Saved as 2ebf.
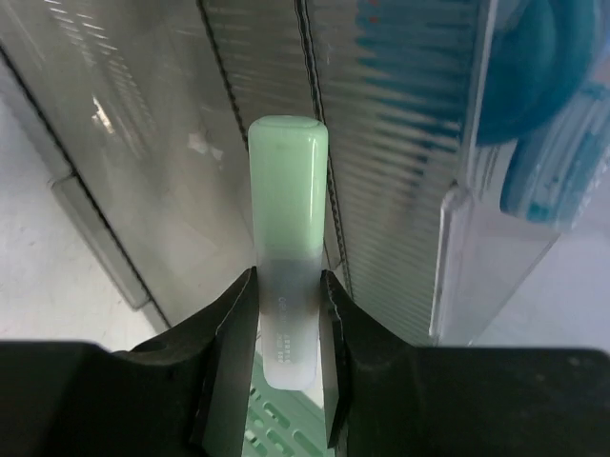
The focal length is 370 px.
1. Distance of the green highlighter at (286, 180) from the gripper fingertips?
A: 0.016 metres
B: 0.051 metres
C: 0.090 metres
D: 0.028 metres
B
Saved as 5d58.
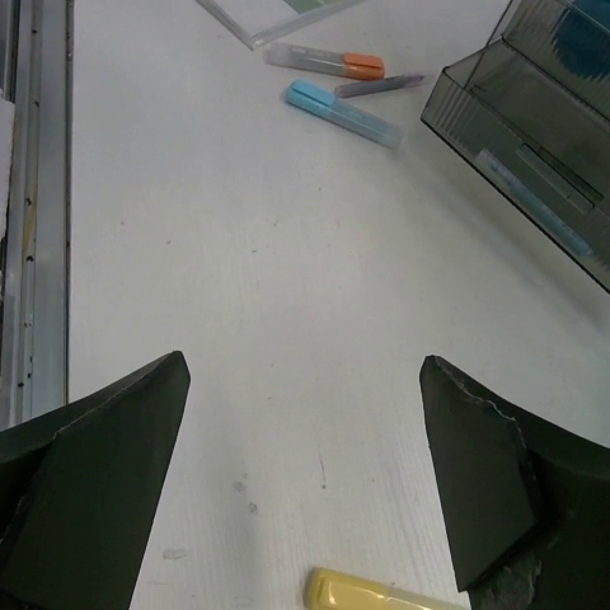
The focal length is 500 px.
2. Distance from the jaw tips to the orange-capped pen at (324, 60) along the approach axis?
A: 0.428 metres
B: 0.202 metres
A
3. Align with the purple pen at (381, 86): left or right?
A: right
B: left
A
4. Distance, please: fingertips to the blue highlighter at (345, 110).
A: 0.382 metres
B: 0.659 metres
A
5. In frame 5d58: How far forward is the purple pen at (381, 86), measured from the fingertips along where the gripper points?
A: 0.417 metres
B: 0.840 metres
A
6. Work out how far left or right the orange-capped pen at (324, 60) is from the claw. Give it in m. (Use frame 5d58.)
right by 0.004 metres
